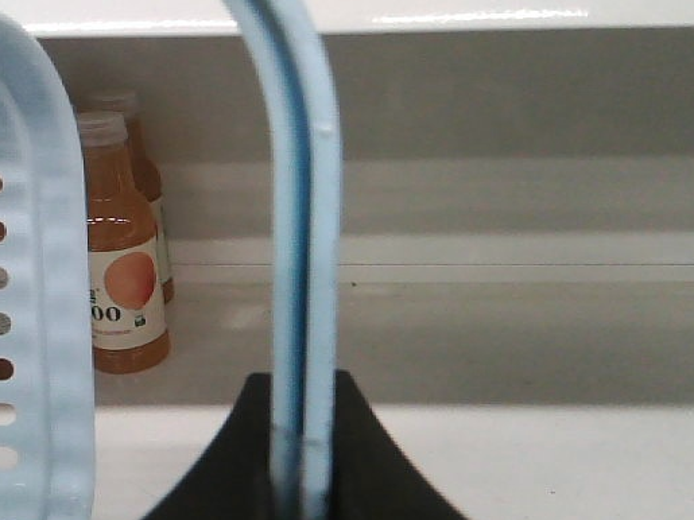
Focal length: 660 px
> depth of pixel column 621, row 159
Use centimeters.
61.6 cm
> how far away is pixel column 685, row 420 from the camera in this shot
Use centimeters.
47.2 cm
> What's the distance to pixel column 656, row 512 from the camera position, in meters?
0.401 m
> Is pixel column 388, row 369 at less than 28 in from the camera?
yep
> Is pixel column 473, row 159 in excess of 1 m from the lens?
nope
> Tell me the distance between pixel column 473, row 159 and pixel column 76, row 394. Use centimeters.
45.6 cm
